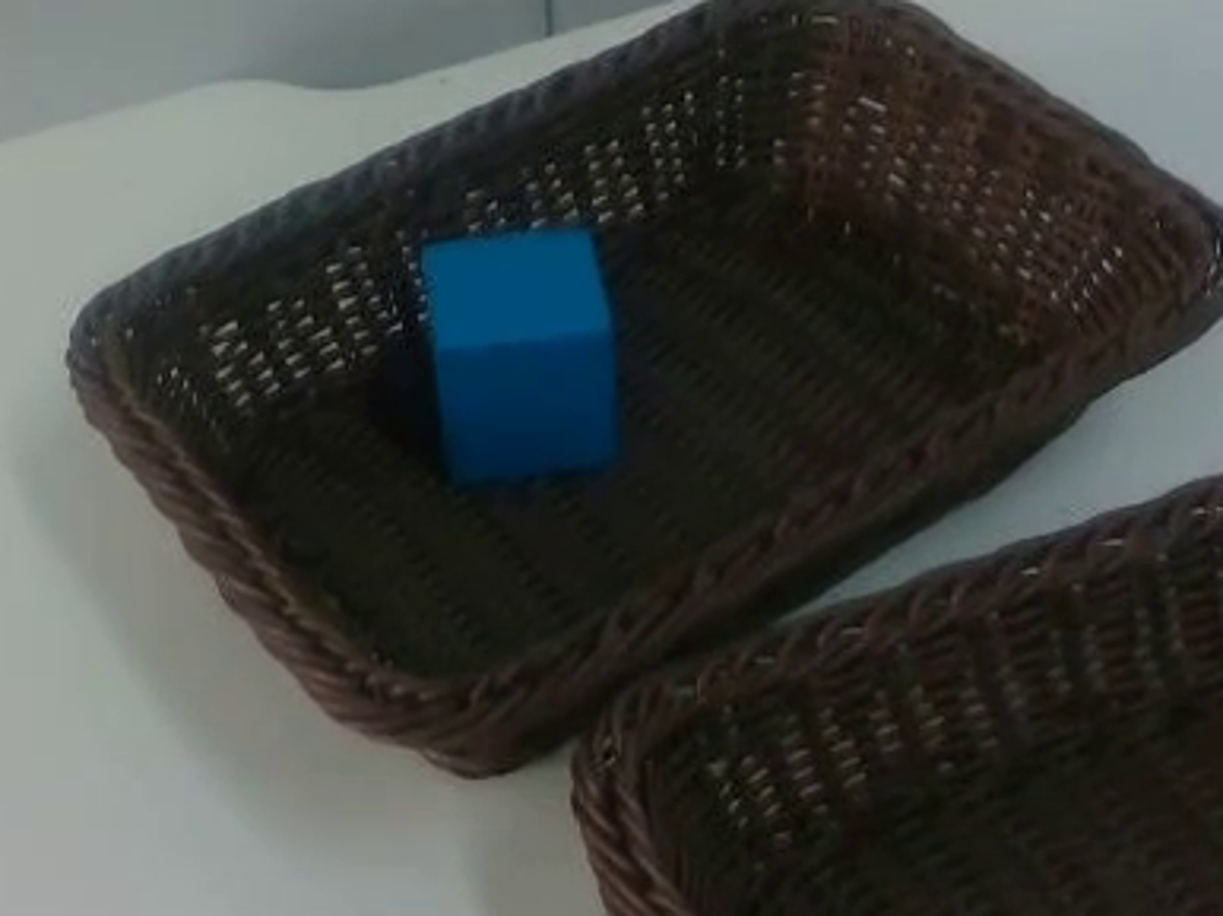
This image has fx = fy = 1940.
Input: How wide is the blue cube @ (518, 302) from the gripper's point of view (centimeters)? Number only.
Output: 4.7
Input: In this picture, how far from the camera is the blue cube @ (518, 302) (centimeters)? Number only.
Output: 53.4
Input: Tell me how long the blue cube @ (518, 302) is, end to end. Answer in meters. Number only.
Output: 0.067
